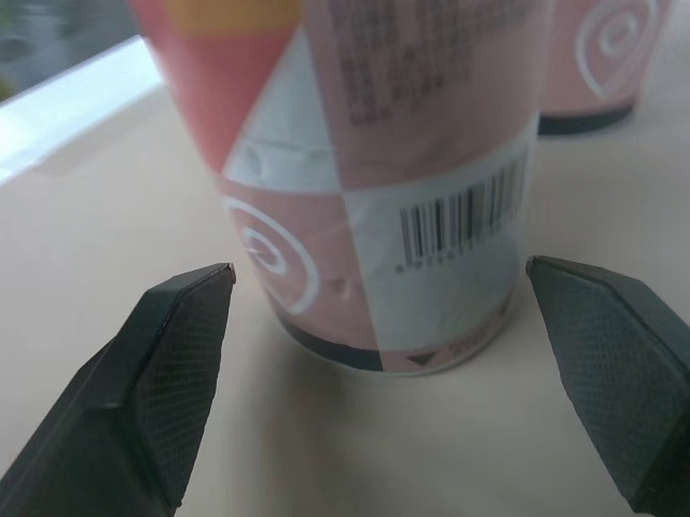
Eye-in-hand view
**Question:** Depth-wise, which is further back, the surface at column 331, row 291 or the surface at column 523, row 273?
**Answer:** The surface at column 523, row 273.

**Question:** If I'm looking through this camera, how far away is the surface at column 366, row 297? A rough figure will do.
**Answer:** Around 8 centimeters.

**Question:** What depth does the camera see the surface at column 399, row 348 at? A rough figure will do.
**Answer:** Around 9 centimeters.

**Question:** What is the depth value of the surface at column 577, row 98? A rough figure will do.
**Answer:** Around 14 centimeters.

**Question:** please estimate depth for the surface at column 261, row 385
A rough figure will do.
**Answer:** Around 10 centimeters.

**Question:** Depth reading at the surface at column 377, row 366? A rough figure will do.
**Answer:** Around 9 centimeters.

